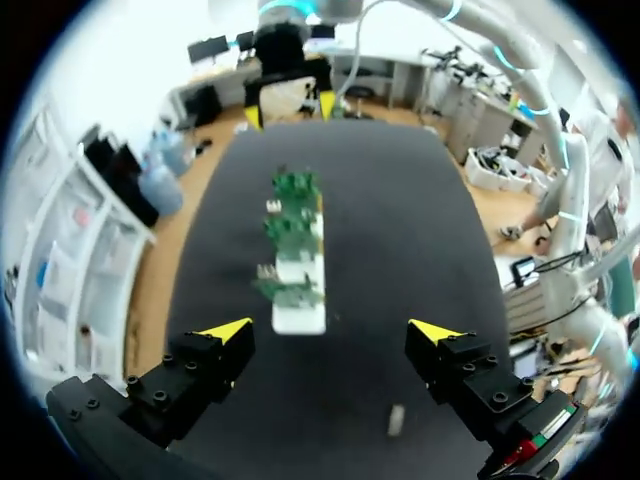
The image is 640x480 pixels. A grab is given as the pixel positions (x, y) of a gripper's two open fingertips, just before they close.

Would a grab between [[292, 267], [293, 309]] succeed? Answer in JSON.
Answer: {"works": true}

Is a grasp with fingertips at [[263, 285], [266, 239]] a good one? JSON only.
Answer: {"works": false, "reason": "finger_hits_object"}

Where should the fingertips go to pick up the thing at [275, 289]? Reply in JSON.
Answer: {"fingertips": [[252, 286], [329, 291]]}

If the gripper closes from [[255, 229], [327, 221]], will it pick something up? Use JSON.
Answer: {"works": true}

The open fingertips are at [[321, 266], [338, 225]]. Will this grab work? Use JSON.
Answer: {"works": false, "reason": "misses"}

